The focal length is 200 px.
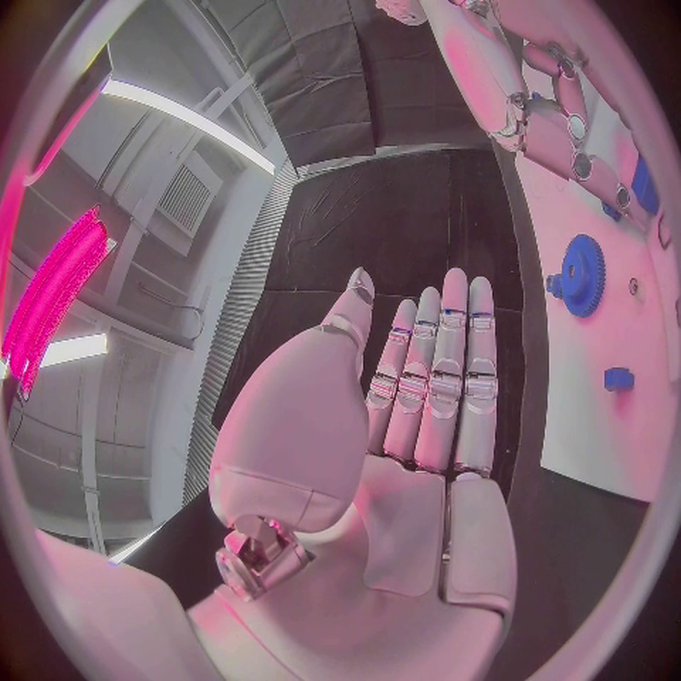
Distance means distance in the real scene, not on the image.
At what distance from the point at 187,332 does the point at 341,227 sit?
166.4cm

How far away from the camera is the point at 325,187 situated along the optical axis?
1.07 meters

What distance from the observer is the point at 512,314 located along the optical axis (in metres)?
0.54

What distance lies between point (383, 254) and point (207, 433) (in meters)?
1.44

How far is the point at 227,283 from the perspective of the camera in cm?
140.8

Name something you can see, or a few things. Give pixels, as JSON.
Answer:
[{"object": "blue gear", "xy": [579, 274]}]

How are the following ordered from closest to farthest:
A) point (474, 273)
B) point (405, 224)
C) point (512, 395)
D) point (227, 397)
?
point (512, 395) → point (474, 273) → point (405, 224) → point (227, 397)

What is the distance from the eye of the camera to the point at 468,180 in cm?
68.8

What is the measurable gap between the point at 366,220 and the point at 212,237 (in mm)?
1803

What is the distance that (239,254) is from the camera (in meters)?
1.42

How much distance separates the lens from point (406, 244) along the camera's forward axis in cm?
75.2

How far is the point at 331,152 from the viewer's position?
1031 mm

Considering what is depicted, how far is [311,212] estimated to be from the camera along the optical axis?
3.489ft

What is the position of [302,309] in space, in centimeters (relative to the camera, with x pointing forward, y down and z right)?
(90.8, -12.2, -19.5)

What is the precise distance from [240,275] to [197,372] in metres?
0.75

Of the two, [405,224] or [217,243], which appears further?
[217,243]

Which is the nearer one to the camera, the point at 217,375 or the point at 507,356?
the point at 507,356

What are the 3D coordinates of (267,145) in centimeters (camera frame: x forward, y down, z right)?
(194.6, -208.1, -100.9)
